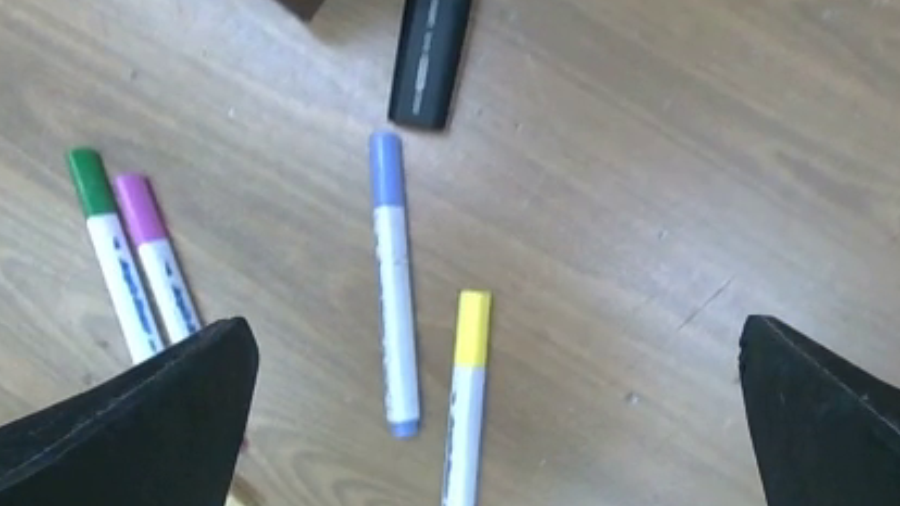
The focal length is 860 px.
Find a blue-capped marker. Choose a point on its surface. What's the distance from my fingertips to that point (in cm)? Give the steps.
Where the fingertips would meet: at (492, 336), depth ≈ 14.9 cm
Blue-capped marker: at (383, 153), depth ≈ 34.8 cm
Ahead = object depth − fingertip depth = 34.8 − 14.9 = 19.9 cm
Right of the fingertips ≈ -5.3 cm
Down from the fingertips ≈ -4.8 cm
Straight-line distance = √(ahead² + right² + down²) = √(19.9² + (-5.3)² + (-4.8)²) = 21.1 cm
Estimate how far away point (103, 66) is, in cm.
36.3
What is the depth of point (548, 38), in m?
0.356
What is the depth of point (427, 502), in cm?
34.7
